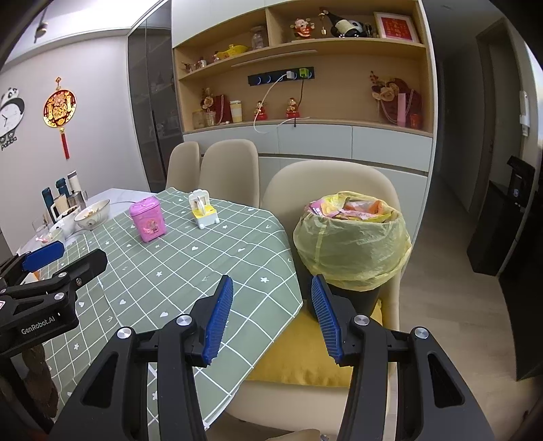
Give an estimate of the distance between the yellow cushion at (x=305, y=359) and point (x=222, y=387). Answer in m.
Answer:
0.295
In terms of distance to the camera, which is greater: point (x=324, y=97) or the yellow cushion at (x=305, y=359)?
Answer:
point (x=324, y=97)
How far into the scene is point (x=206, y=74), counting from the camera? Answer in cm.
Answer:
125.1
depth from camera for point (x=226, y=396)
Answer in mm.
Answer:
179
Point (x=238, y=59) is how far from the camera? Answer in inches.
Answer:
39.7
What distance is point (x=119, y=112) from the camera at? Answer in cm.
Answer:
149.6
